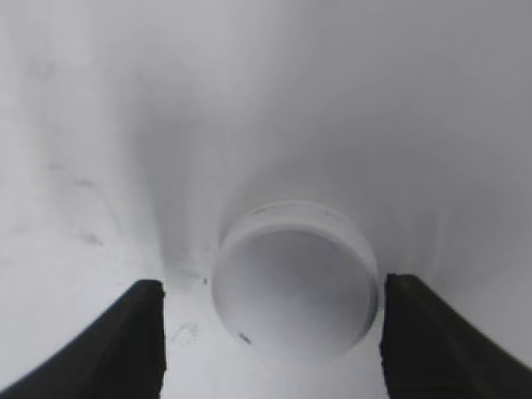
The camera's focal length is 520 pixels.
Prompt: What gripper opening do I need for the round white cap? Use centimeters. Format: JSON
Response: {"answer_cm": 4}

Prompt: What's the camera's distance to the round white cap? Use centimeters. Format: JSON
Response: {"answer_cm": 11}

